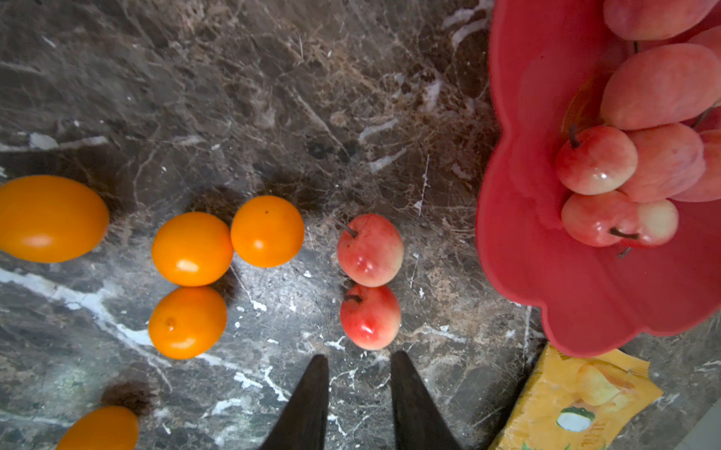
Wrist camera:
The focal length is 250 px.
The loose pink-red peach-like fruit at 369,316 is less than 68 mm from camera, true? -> nope
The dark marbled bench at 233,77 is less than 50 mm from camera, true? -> nope
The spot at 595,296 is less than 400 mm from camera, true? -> yep
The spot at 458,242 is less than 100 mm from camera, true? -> nope
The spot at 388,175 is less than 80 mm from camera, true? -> nope
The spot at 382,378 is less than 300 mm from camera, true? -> yep
